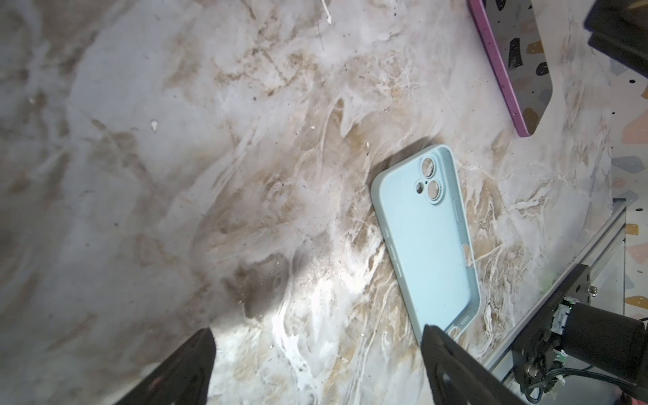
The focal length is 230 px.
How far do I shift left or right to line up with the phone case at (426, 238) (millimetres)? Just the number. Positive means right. +85
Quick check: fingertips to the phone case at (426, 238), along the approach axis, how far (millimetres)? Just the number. 88
